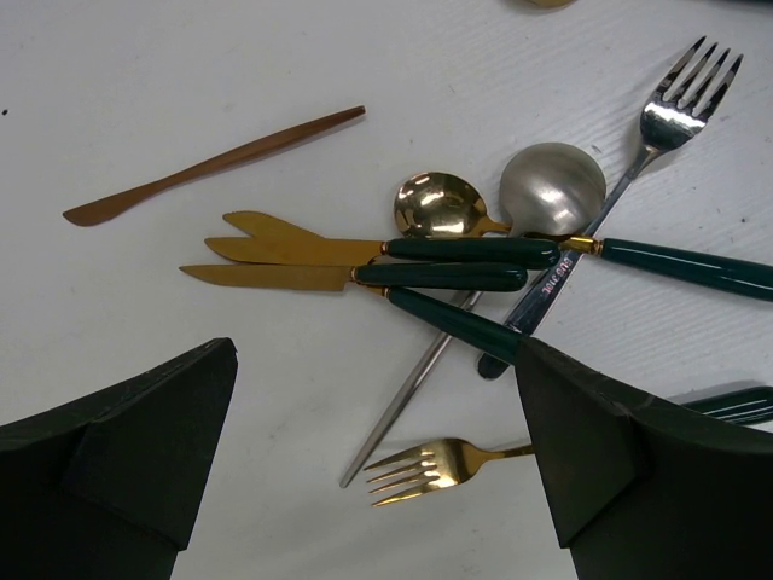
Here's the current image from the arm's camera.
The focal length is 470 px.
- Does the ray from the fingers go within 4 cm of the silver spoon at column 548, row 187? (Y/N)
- N
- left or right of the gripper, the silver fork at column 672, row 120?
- Right, as far as I can tell.
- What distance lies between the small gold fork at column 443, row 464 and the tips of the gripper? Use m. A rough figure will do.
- My estimate: 0.11 m.
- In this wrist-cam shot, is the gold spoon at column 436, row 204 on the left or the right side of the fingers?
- It's right for the gold spoon at column 436, row 204.
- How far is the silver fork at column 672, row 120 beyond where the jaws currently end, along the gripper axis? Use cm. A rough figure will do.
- Approx. 11 cm.
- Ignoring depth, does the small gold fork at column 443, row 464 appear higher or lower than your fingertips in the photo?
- The small gold fork at column 443, row 464 is lower in the photo.
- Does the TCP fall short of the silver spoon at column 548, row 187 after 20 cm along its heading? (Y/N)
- N
